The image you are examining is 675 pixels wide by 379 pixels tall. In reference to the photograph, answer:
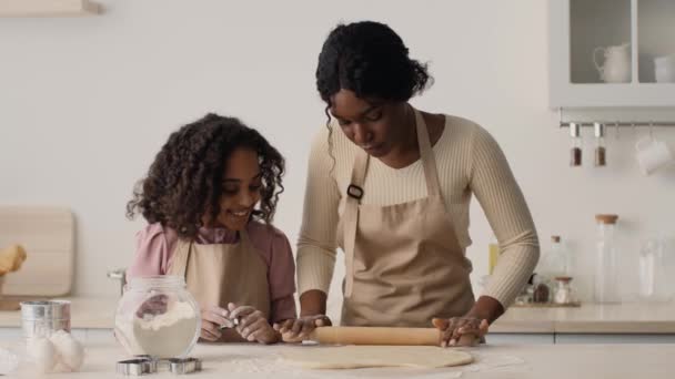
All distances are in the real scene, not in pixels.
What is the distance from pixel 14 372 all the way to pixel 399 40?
0.94 meters

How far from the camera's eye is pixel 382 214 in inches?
96.4

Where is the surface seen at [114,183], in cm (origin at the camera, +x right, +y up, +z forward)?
(-70, 2, 378)

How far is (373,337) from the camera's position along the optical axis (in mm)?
2178

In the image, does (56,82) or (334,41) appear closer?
(334,41)

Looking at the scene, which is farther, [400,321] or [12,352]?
[400,321]

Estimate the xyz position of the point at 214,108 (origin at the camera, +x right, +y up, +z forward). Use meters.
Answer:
(-0.38, 0.25, 3.72)

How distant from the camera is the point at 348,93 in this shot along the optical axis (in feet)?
7.27

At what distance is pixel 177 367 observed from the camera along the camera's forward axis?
1910 millimetres

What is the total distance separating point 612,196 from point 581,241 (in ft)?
0.53

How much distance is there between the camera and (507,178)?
7.89 ft

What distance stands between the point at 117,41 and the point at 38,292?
32.4 inches

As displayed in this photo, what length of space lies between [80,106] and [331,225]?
157 cm

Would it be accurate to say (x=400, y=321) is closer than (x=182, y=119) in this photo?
Yes

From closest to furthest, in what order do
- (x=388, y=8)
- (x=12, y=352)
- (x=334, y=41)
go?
(x=12, y=352)
(x=334, y=41)
(x=388, y=8)

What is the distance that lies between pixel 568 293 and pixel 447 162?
3.91 feet

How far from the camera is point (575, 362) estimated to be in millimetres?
1981

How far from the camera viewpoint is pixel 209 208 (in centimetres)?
237

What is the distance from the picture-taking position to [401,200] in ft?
8.06

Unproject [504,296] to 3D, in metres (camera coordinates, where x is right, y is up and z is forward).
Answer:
(0.33, -0.21, 2.36)

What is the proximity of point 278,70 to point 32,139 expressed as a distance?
0.82 meters

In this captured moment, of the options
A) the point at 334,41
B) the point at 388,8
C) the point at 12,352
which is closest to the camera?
the point at 12,352

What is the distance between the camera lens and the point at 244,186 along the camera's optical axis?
2.36 metres
